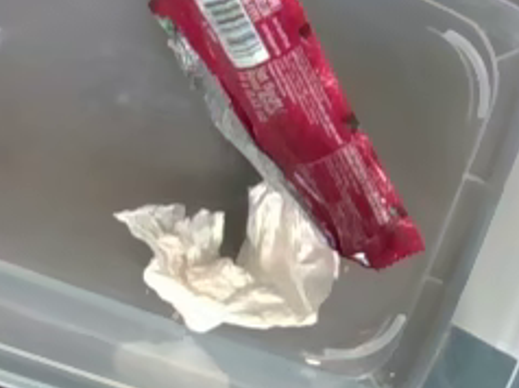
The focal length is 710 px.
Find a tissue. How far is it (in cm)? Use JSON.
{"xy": [236, 269], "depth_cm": 26.9}
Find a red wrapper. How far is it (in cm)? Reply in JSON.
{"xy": [286, 110], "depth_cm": 26.7}
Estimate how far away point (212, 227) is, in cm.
26.8
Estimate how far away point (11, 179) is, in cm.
28.7
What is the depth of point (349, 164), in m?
0.267
